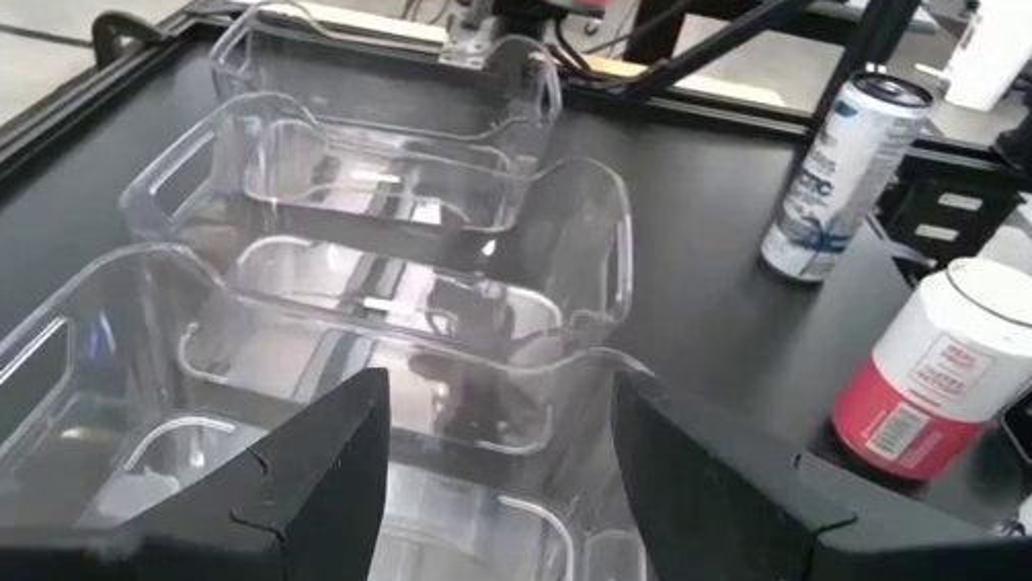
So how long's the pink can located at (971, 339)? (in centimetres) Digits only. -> 12.7
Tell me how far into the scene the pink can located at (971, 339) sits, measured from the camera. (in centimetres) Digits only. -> 32.2
